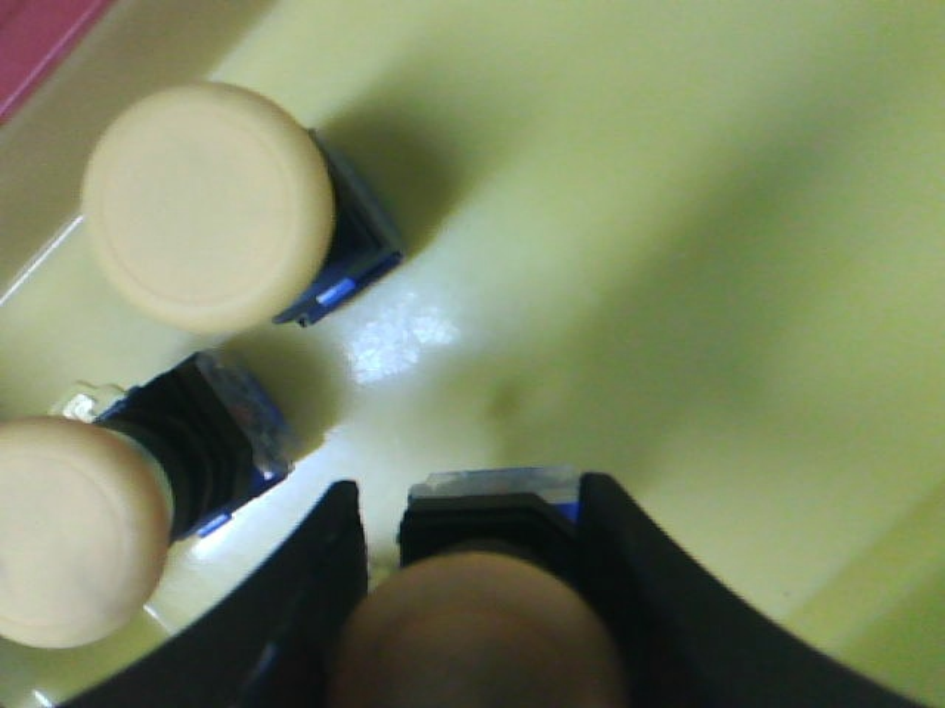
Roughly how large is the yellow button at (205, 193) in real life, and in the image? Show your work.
Real size ≈ 3.7 cm
Endpoints: (170, 89), (249, 324)
Apparent size = √((249 − 170)² + (324 − 89)²) = 248 px
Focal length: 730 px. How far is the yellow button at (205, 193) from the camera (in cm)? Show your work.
Depth = focal length × real size / apparent size = 730 × 3.7 / 248 = 10.9 cm
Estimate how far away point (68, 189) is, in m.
0.18
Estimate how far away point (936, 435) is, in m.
0.18
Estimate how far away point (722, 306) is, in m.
0.18
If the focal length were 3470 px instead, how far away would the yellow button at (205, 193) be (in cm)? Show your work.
Depth = focal length × real size / apparent size = 3470 × 3.7 / 248 = 51.8 cm
